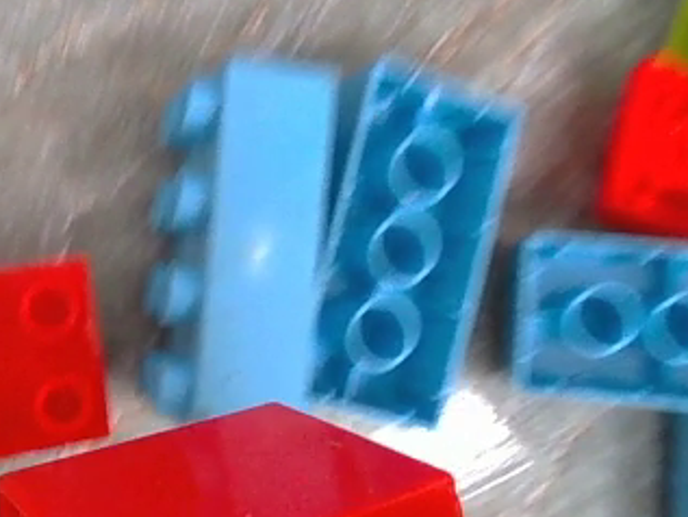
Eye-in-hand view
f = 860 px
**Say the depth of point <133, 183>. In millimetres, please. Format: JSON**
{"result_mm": 163}

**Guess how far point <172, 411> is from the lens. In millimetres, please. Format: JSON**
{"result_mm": 140}

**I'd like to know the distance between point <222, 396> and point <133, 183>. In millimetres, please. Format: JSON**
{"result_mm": 50}

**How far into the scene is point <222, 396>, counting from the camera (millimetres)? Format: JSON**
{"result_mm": 138}

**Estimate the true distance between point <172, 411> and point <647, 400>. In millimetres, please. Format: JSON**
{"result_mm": 92}

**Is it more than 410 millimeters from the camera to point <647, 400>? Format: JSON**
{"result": false}

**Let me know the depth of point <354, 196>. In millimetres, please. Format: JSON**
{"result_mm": 163}

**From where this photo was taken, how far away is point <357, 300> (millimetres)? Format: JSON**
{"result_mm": 159}

